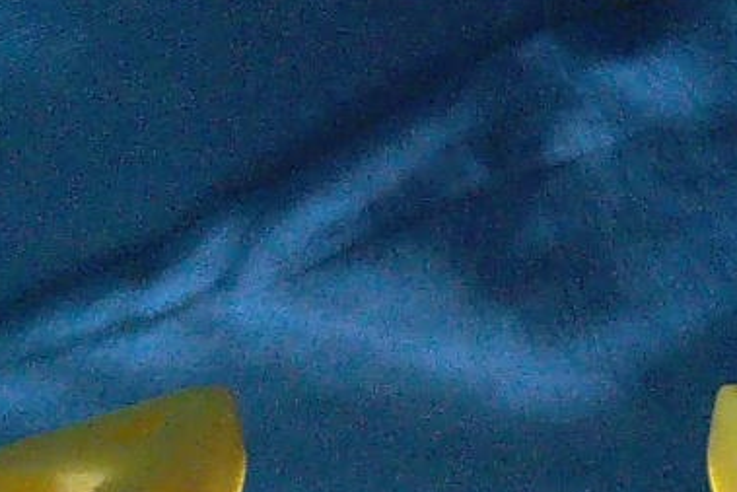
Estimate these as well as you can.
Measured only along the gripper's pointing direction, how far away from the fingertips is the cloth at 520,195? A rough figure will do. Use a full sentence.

In the pointing direction, the distance still to close between the jaws and the cloth at 520,195 is 4 centimeters.

